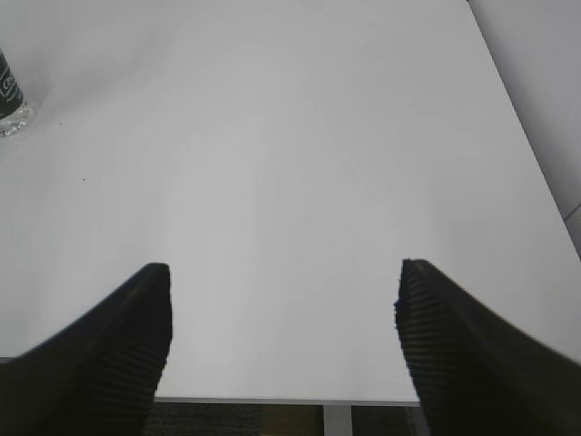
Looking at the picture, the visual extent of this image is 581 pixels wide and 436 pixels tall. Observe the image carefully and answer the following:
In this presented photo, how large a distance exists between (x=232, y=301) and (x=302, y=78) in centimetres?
29.7

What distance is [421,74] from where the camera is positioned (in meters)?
0.569

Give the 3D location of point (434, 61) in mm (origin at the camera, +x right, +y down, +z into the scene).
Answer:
(186, -184, 590)

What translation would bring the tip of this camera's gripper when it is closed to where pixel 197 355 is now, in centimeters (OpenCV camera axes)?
(-7.0, 9.0, 21.3)

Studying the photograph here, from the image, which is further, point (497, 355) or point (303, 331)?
point (303, 331)

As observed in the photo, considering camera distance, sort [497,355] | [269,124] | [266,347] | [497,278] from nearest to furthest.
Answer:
[497,355] < [266,347] < [497,278] < [269,124]

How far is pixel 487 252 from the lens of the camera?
1.350 ft

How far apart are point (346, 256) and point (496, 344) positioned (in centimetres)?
31.9

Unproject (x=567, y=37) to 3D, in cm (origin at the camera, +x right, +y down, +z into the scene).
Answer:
(30.1, -17.9, 49.1)

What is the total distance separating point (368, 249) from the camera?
40.3 centimetres

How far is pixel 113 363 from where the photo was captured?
0.275 feet

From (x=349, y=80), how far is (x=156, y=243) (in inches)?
12.15

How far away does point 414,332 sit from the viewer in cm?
10.9

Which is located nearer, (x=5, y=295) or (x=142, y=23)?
(x=5, y=295)

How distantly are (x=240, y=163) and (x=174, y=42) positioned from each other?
211 millimetres

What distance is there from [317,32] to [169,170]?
30.1cm

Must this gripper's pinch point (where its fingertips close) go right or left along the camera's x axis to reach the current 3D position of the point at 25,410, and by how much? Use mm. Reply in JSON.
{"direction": "left", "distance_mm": 35}

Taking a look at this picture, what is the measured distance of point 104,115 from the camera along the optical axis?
0.469 meters

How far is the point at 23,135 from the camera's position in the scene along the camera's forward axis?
1.444ft

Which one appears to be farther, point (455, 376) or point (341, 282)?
point (341, 282)

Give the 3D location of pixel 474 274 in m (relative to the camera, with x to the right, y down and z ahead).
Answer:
(0.161, 0.065, 0.397)

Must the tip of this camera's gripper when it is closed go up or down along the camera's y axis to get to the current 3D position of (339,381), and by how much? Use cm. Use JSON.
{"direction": "down", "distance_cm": 10.9}

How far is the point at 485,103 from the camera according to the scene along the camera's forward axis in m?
0.546

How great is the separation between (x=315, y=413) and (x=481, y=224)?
0.233 meters

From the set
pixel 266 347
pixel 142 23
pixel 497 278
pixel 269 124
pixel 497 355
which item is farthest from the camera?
pixel 142 23

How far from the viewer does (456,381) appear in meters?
0.087

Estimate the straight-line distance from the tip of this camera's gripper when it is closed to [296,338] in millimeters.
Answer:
242
